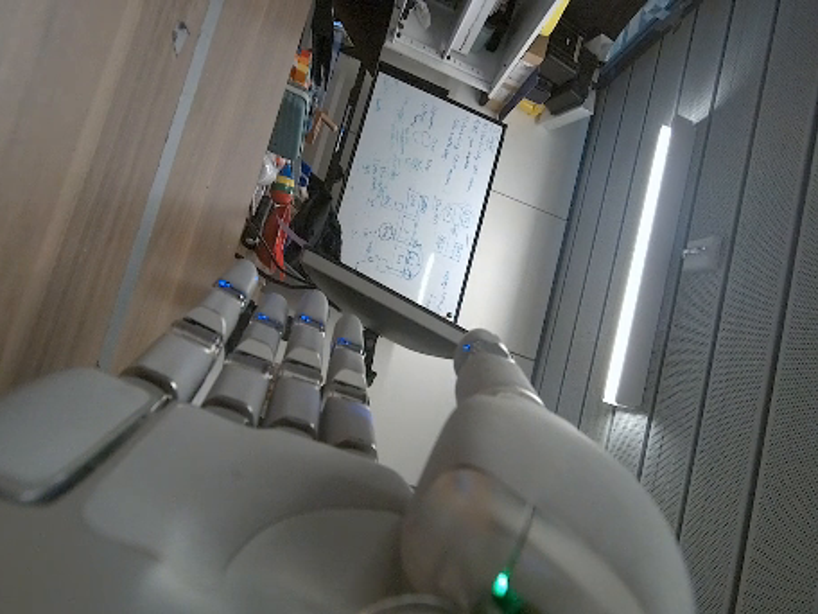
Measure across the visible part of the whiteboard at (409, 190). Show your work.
Actual span ≈ 68.9 cm
Edge pixels: (346, 174), (483, 210)
Apparent span = sqrt((483 - 346)^2 + (210 - 174)^2) = 142 px
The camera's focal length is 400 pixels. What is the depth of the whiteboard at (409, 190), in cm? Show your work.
Distance from the camera = focal length * actual span / apparent span = 400 * 68.9 / 142 = 194.1 cm
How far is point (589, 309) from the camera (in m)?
2.091
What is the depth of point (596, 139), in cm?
227.7
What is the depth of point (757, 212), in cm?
138.9
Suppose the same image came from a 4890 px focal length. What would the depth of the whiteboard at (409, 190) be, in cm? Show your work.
Distance from the camera = focal length * actual span / apparent span = 4890 * 68.9 / 142 = 2372.7 cm
